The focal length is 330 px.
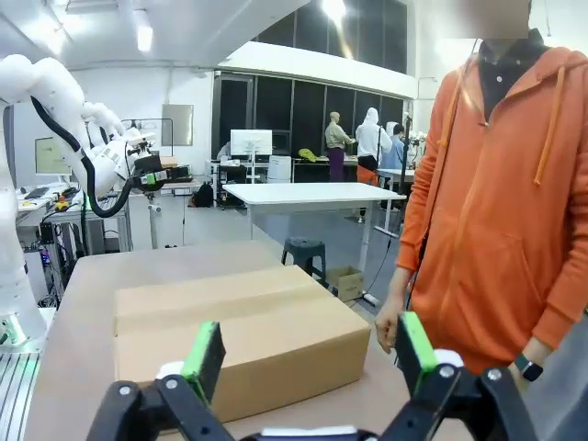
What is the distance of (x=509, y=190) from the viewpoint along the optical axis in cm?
42.6

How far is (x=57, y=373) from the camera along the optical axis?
1.340ft

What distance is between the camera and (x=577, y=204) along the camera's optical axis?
1.183 ft

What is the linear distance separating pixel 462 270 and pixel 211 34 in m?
4.144

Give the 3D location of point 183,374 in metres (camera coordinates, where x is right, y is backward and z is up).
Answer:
(-0.037, -0.100, -0.049)

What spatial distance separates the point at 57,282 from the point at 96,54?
12.097 ft

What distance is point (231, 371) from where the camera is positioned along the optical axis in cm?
34.7

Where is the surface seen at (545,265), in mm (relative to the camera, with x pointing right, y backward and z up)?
(380, -400, -58)

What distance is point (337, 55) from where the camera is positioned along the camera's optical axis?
5.233 metres

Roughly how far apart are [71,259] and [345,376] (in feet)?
8.278

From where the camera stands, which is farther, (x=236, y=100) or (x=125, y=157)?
(x=236, y=100)

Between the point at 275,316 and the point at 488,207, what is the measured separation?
36.5 cm

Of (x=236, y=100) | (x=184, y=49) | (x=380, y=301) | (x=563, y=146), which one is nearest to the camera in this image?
(x=563, y=146)

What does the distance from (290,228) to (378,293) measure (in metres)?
1.976

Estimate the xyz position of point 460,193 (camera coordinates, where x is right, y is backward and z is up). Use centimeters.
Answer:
(28.3, -51.6, 5.7)

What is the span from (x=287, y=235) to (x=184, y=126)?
8.957 feet

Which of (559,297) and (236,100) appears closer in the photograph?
(559,297)

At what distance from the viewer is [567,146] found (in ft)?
1.132

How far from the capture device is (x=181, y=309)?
1.550ft

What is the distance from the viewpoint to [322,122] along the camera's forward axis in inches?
227.93

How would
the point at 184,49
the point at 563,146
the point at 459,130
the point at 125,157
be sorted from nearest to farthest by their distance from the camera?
the point at 563,146 < the point at 459,130 < the point at 125,157 < the point at 184,49

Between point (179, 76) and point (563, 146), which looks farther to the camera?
point (179, 76)

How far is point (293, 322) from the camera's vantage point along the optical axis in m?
0.434
